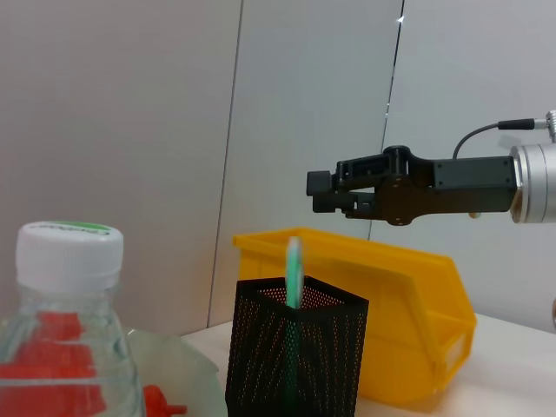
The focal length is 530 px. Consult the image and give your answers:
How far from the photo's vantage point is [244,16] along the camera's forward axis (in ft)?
1.881

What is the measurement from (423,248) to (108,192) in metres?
0.586

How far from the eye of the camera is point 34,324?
166mm

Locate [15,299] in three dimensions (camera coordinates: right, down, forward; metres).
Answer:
(-0.203, 0.070, 0.422)

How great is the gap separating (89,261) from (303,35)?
1.863 ft

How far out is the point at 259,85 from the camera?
0.614 metres

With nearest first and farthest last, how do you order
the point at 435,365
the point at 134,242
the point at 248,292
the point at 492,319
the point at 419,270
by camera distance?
the point at 248,292, the point at 435,365, the point at 134,242, the point at 419,270, the point at 492,319

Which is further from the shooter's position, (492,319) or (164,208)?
(492,319)

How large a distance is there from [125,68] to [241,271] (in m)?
0.220

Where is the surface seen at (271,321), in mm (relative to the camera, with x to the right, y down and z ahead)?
(0, 77, 365)

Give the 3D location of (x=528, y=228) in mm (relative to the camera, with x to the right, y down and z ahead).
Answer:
(386, 28, 804)

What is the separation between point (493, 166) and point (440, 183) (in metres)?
0.040

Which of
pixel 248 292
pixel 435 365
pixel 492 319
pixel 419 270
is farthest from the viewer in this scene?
pixel 492 319

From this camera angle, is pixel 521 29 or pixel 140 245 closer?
pixel 140 245

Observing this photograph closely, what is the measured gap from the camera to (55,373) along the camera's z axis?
6.56 inches

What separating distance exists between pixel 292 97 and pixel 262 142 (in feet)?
0.264

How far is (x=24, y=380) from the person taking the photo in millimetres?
164

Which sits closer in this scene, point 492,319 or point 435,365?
point 435,365

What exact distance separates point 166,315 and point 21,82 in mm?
270

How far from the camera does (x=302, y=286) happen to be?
0.414 meters

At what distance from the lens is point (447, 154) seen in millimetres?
862

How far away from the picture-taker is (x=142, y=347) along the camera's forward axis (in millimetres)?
413

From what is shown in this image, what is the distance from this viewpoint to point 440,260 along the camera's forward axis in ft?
1.826
